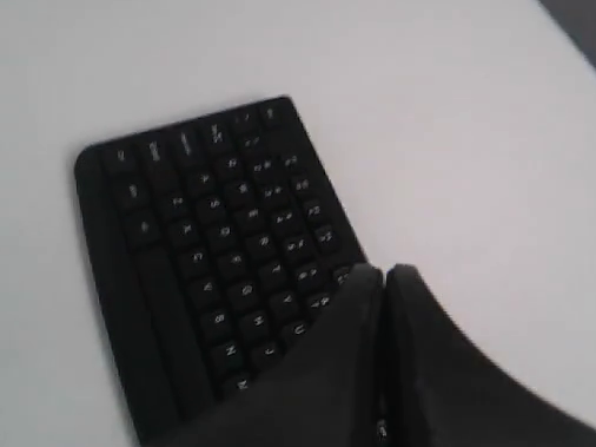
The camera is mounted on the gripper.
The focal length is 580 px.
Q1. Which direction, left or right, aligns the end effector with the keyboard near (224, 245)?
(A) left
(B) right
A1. (A) left

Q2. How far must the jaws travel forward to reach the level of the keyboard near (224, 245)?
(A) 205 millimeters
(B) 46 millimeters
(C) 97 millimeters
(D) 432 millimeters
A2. (A) 205 millimeters

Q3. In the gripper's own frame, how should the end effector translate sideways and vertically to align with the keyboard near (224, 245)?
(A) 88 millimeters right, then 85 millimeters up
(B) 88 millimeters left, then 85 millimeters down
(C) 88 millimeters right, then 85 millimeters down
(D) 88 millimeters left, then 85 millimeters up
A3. (B) 88 millimeters left, then 85 millimeters down

